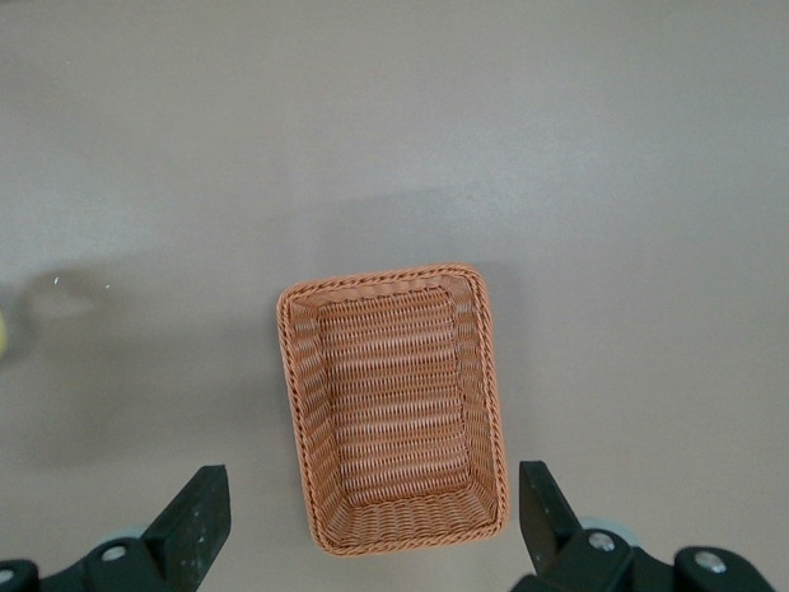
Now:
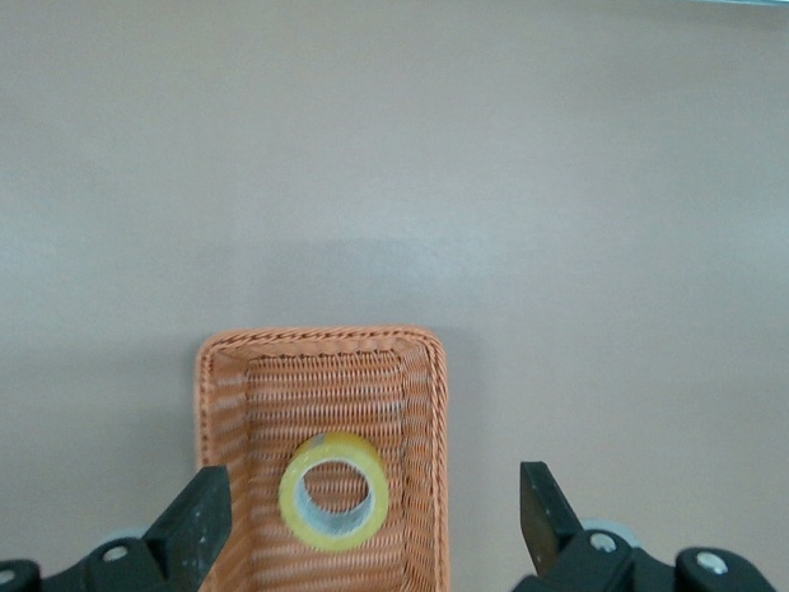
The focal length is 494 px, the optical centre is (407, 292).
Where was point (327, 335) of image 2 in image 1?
[381, 278]
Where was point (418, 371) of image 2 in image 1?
[463, 302]
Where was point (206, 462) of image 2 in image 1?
[295, 392]
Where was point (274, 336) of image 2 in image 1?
[337, 284]
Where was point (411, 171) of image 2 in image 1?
[441, 123]
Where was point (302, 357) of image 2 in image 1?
[362, 300]
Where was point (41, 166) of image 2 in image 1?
[129, 162]
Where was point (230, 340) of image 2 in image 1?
[302, 290]
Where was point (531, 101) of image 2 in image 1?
[547, 40]
